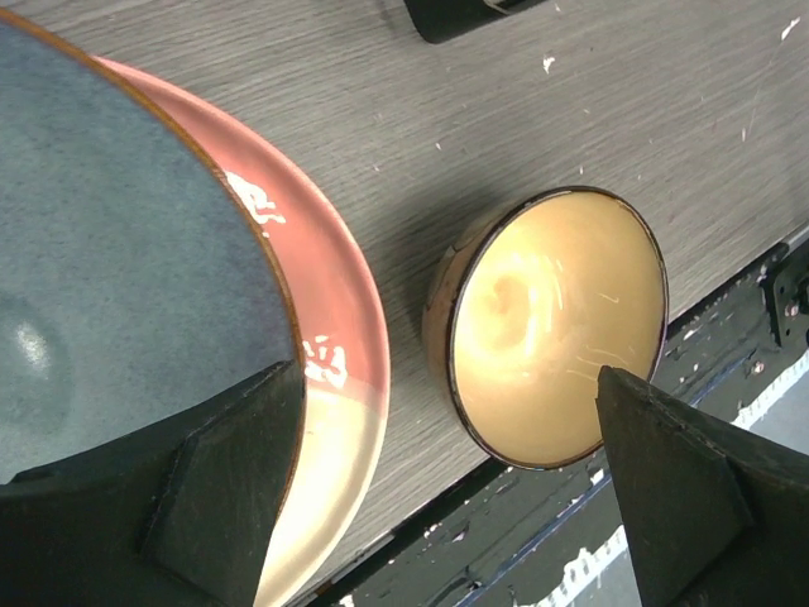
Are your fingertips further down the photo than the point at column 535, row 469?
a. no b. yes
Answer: a
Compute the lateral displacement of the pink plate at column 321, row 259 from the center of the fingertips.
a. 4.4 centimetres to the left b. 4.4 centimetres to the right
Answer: a
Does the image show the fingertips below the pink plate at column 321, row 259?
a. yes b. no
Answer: a
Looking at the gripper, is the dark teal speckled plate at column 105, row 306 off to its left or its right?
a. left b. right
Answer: a
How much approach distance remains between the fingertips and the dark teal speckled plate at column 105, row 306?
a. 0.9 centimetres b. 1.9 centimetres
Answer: b
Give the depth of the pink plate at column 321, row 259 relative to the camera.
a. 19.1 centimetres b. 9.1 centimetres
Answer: a
